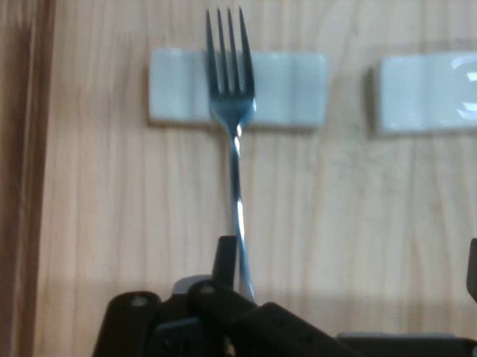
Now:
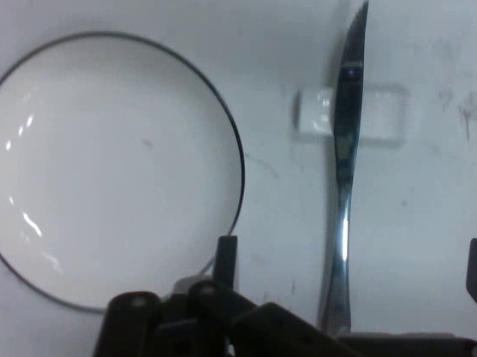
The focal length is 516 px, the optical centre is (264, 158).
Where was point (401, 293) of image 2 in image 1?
out of view
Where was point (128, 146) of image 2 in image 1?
out of view
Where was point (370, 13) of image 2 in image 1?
out of view
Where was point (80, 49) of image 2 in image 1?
out of view
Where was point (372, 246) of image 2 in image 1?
out of view
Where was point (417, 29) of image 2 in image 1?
out of view
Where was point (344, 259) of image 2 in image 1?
out of view
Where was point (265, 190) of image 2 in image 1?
out of view
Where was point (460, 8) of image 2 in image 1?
out of view
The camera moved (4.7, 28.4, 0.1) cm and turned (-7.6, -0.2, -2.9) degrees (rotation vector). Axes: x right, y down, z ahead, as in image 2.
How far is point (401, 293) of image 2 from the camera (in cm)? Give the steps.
Same point in image 1: out of view, so can't triangulate
Estimated depth ~ 34.4 cm
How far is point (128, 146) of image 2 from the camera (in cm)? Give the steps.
Same point in image 1: out of view, so can't triangulate
Estimated depth ~ 34.8 cm
